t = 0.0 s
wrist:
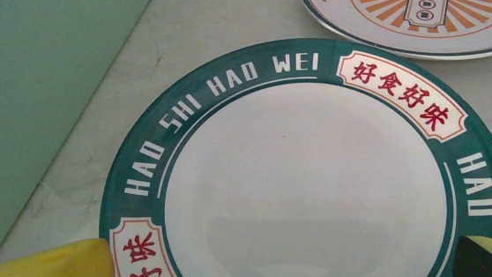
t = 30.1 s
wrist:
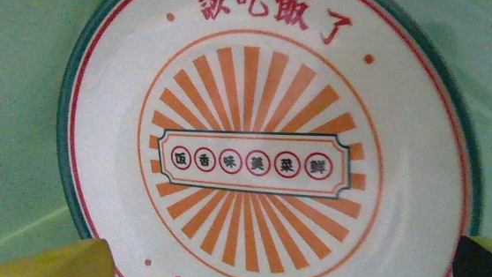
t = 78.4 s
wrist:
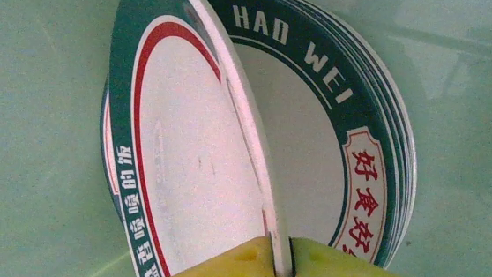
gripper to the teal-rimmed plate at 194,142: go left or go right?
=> left
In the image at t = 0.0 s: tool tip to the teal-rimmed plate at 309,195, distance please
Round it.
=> 8 cm
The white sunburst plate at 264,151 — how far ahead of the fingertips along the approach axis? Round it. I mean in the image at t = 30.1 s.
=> 6 cm
